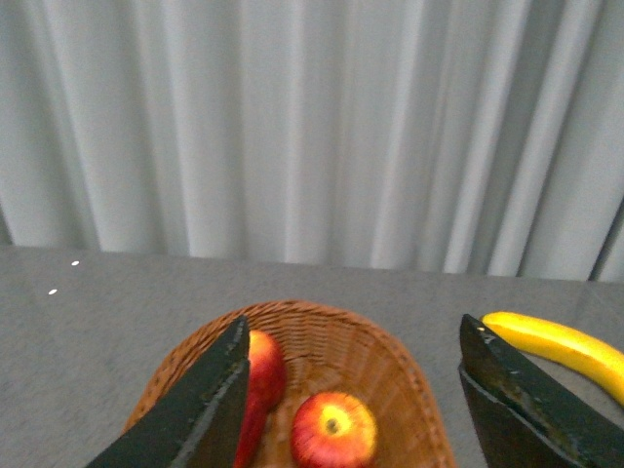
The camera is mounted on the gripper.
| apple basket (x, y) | x=322, y=312 |
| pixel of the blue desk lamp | blue desk lamp not found |
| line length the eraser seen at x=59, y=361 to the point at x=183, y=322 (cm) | no eraser in this image |
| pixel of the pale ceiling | not visible |
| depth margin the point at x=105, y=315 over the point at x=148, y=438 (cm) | 43.7 |
